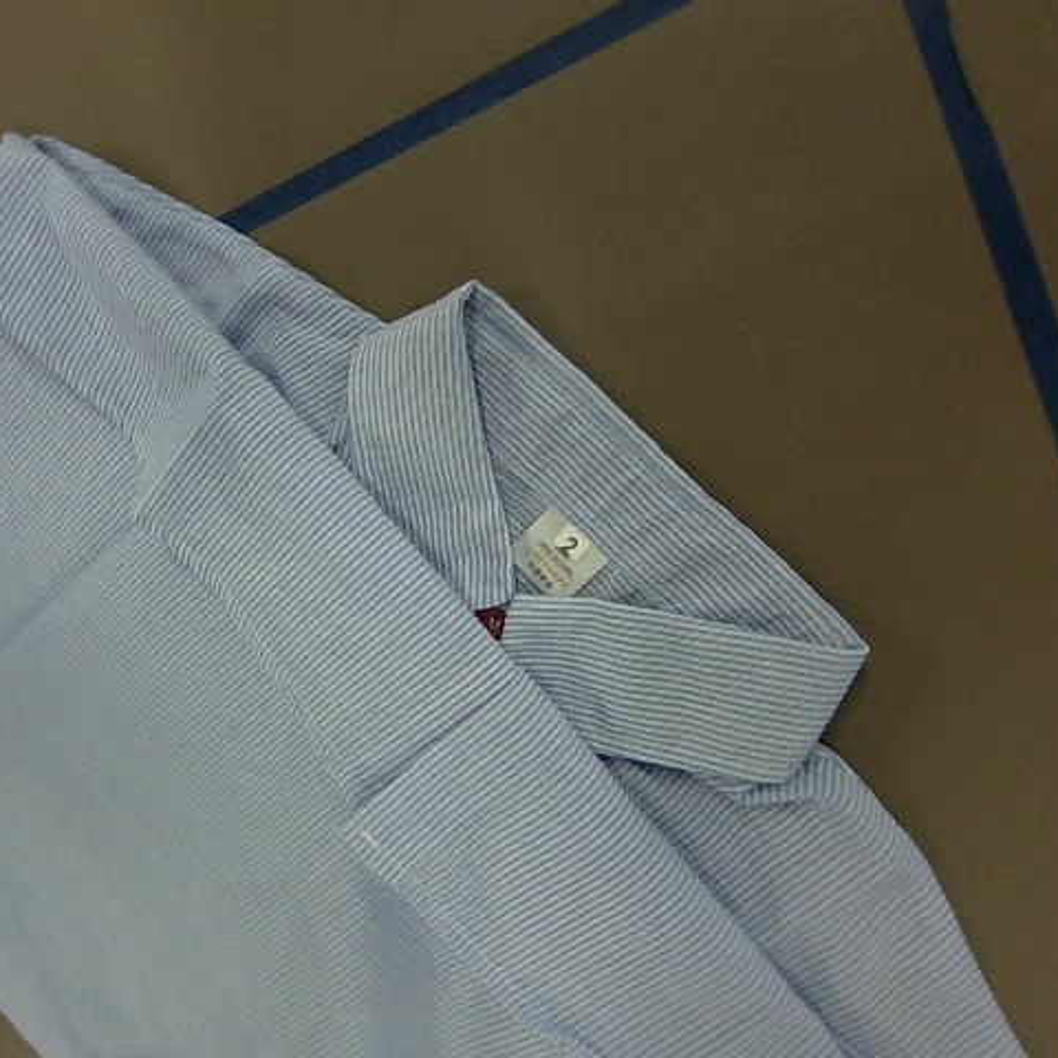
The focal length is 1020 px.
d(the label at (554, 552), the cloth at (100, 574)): 17 centimetres
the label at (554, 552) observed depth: 32 centimetres
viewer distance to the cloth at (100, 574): 38 centimetres
